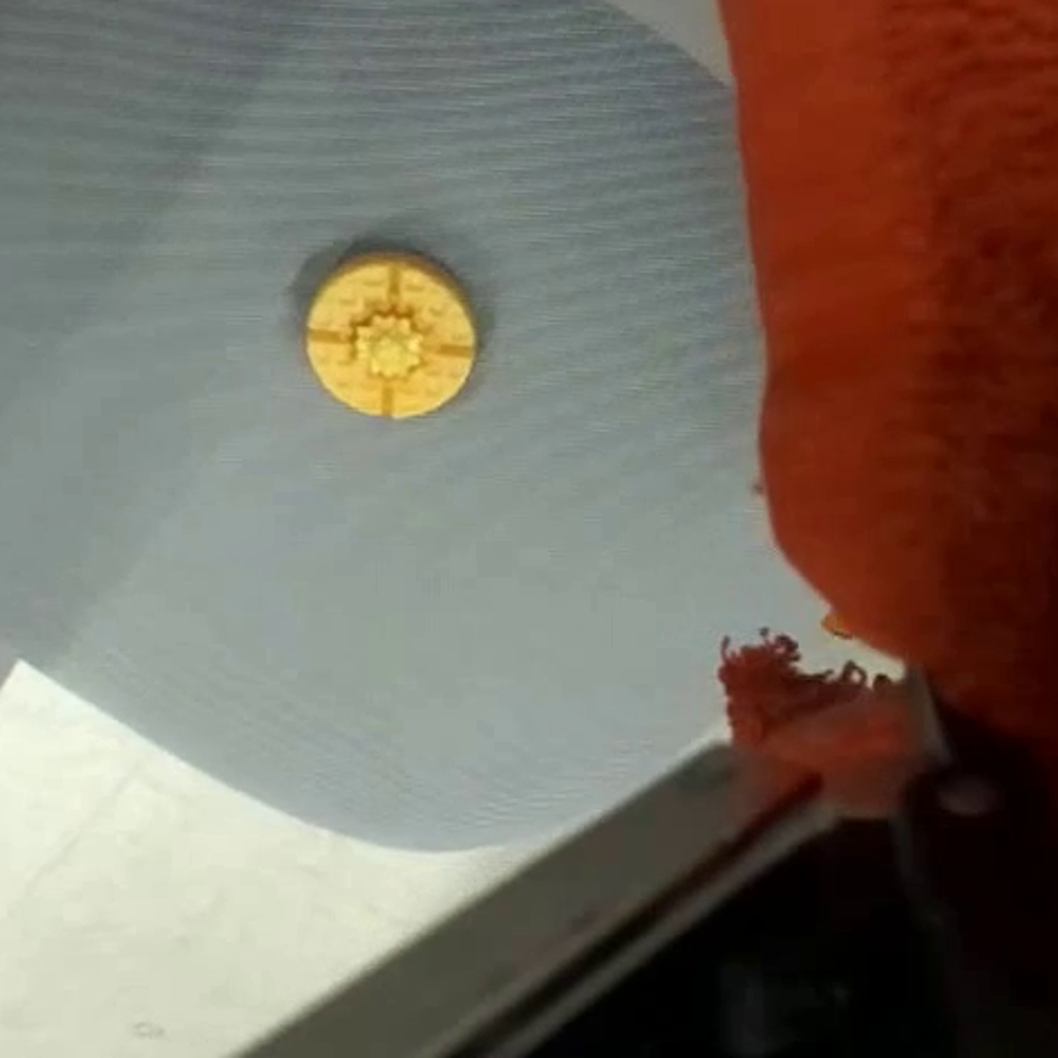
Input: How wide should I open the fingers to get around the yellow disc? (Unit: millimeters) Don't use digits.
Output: Seventy millimetres
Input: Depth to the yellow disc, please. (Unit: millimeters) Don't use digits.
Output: Six hundred ninety-one millimetres
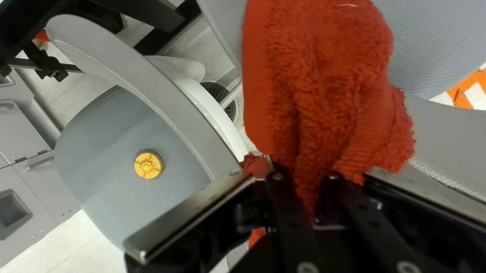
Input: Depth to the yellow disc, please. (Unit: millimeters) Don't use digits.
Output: Seven hundred twenty-five millimetres
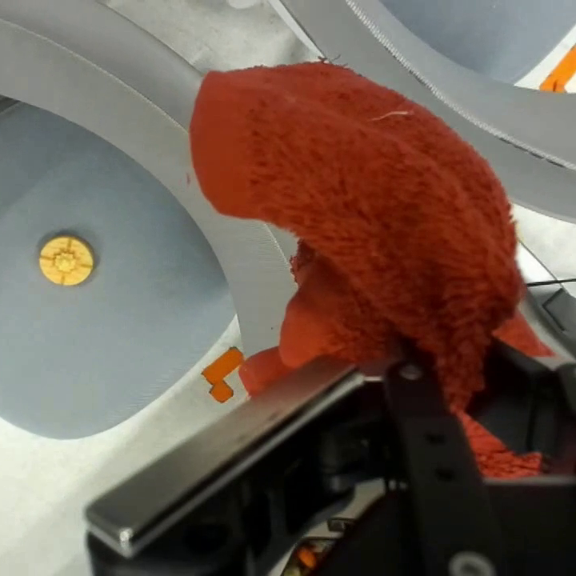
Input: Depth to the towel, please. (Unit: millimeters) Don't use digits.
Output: One hundred forty-eight millimetres
